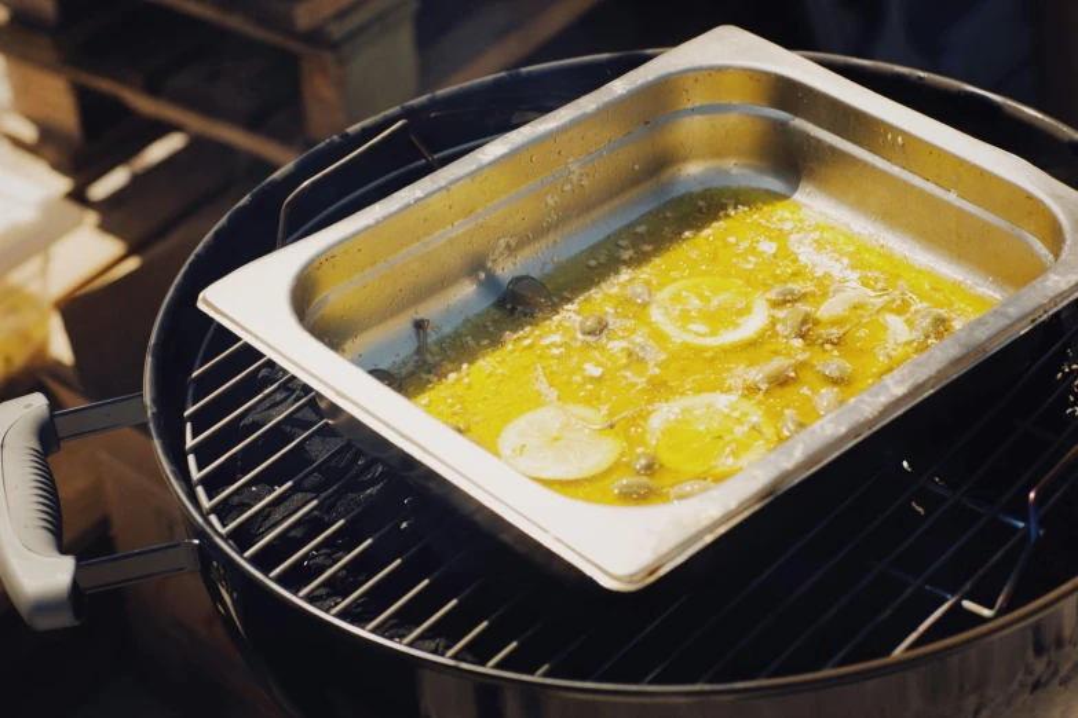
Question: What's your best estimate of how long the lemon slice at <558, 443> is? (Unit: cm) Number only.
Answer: 5.8

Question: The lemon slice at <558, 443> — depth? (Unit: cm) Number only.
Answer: 89.0

